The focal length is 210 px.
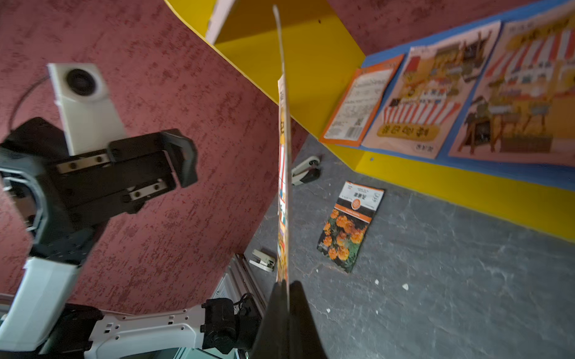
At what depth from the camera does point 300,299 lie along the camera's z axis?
81 millimetres

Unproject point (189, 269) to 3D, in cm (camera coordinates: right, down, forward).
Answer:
(-34.9, 30.1, 74.6)

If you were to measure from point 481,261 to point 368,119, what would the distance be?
0.245 metres

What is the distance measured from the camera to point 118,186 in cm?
21.7

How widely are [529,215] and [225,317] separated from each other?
1.798ft

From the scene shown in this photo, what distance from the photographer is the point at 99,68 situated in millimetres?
534

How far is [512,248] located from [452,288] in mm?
85

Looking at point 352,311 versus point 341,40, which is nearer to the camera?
point 352,311

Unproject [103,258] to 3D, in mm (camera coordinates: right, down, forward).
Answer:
(-548, 218, 616)

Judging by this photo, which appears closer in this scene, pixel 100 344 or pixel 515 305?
pixel 515 305

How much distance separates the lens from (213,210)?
2.438 feet

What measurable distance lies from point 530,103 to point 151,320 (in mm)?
641

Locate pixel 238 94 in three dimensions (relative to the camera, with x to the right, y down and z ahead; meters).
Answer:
(-0.169, -0.272, 0.710)

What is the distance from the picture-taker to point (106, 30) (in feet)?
1.726

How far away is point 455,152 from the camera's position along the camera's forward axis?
229 millimetres

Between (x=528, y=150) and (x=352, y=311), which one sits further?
(x=352, y=311)

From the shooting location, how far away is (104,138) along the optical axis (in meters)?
0.218

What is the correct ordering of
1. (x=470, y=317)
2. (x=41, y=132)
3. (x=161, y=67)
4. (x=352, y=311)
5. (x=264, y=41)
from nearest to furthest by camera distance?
(x=41, y=132) < (x=470, y=317) < (x=264, y=41) < (x=352, y=311) < (x=161, y=67)

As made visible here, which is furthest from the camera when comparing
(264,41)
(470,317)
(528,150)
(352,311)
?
(352,311)

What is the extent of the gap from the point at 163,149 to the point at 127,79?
0.490m

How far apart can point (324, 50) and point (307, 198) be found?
0.364 metres

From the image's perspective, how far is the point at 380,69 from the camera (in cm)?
38.4

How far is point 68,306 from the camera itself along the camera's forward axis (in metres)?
0.389
